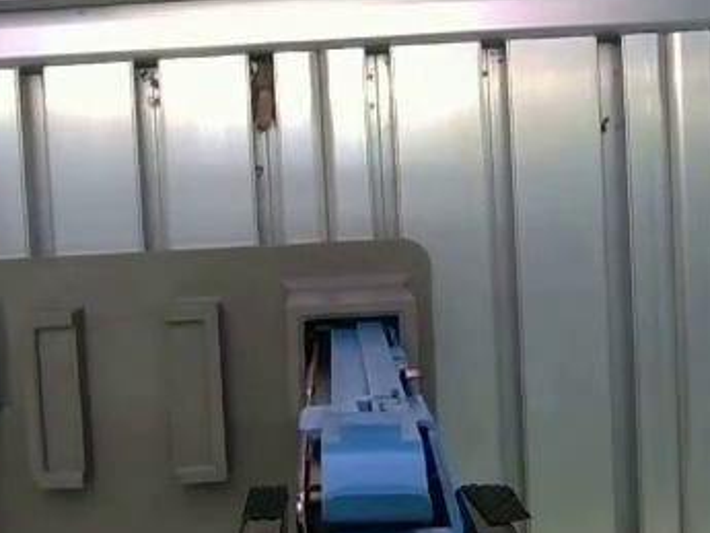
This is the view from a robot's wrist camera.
The distance between the camera and the surface at (402,75) comes out to 0.278m.
The picture puts the surface at (239,79) at a depth of 0.277m.
The distance between the camera and the surface at (420,93) comes out to 0.279m.
From the lens, the surface at (262,169) is about 0.283m away.
